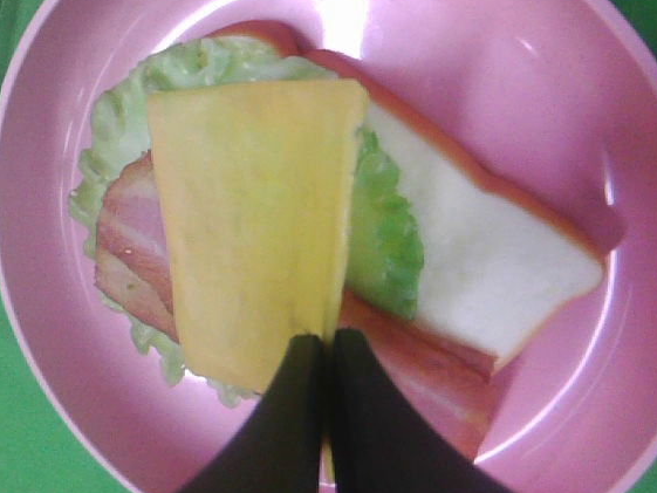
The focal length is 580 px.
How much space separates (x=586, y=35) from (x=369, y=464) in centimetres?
11.4

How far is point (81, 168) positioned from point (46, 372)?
7.2 centimetres

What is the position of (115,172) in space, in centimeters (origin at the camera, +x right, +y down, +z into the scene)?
(-6.7, -2.3, 18.4)

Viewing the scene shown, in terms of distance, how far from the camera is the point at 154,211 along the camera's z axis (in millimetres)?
179

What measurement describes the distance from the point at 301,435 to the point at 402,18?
0.124 m

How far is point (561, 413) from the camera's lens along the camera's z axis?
0.591 ft

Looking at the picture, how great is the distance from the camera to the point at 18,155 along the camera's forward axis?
0.188m

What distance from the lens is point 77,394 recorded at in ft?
0.685

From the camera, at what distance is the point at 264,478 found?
7.1 centimetres

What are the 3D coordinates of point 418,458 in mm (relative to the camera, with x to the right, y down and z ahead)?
(11, 26, 75)

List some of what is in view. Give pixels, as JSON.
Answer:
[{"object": "thin yellow cheese square", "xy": [252, 223]}]

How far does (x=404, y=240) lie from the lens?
0.529 feet

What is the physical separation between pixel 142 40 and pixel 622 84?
0.137 metres

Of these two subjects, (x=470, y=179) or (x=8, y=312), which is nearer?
(x=470, y=179)

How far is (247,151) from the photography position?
0.425 feet

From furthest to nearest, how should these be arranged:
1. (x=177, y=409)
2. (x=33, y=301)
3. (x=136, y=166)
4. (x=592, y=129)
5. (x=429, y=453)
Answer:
(x=177, y=409), (x=33, y=301), (x=136, y=166), (x=592, y=129), (x=429, y=453)

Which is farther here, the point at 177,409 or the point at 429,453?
the point at 177,409

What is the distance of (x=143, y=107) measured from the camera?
6.87 inches
